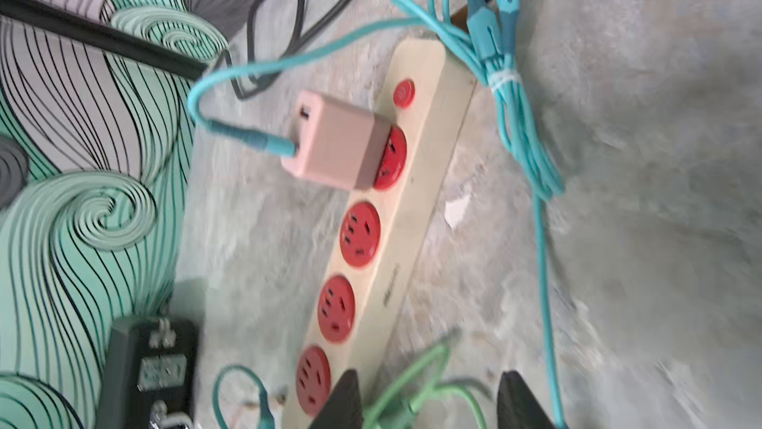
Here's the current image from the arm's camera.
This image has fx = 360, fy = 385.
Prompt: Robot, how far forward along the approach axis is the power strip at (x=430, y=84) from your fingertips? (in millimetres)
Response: Around 132 mm forward.

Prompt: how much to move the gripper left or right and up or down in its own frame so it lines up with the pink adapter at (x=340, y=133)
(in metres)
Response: The gripper should go 0.043 m left and 0.028 m up.

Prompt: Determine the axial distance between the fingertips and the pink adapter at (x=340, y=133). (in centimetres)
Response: It's 11.1 cm.

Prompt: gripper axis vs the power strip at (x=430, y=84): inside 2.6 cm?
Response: no

